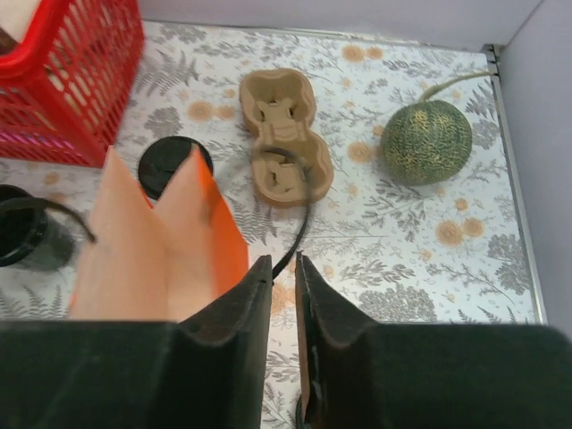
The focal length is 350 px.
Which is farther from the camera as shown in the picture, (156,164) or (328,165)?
(328,165)

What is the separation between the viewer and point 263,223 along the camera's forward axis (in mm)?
503

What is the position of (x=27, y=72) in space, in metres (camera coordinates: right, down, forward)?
(-0.218, -0.122, 0.292)

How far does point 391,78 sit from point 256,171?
1.078 feet

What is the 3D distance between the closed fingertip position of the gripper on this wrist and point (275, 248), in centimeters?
34.4

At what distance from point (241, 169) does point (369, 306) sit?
26.9 centimetres

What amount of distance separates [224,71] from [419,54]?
1.162 ft

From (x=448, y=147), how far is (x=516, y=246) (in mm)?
207

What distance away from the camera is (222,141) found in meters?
0.544

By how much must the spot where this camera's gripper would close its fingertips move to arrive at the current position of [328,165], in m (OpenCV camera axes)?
(0.058, -0.089, 0.320)

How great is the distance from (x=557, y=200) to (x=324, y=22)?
1.588 ft

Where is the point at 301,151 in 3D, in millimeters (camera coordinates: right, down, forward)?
(22, -96, 503)

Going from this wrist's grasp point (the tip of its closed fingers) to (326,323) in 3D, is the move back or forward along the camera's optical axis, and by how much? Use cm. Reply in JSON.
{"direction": "back", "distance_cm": 7.1}

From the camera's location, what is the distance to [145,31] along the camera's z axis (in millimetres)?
610

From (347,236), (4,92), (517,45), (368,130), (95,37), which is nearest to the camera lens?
(4,92)

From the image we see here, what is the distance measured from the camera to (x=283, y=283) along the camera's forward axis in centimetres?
47.6

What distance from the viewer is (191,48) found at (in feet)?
1.983

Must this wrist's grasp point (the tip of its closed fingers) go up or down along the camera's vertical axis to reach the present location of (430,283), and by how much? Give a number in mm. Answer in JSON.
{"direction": "down", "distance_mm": 72}

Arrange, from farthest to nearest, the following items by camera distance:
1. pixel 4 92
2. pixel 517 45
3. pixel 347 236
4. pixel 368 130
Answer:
pixel 517 45 > pixel 368 130 > pixel 347 236 > pixel 4 92

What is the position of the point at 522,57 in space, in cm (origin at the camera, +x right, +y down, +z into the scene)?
(41.7, -28.4, 61.2)

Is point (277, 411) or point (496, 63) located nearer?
point (277, 411)

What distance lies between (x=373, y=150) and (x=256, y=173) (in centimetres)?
21.0

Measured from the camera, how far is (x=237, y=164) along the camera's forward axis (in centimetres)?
53.3

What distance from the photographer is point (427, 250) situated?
1.663 feet

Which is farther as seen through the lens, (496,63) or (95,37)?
(496,63)

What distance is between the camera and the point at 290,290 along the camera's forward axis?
18.65 inches

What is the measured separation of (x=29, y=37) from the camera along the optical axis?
11.43 inches
